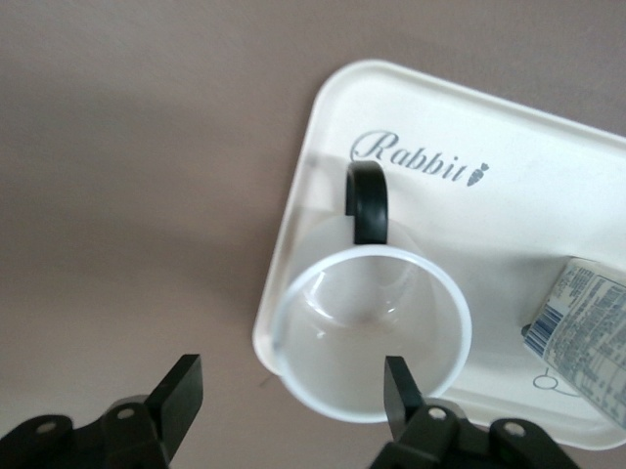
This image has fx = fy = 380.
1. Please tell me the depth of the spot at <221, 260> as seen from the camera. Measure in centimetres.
Maybe 26.4 cm.
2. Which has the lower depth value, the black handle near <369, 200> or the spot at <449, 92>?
Closer: the black handle near <369, 200>
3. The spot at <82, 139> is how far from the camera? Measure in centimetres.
The depth is 23.9 cm.
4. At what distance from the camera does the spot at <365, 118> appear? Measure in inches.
Around 9.1 in.
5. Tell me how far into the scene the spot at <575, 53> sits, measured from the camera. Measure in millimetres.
Its depth is about 224 mm.
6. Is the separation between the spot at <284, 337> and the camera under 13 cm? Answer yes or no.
no
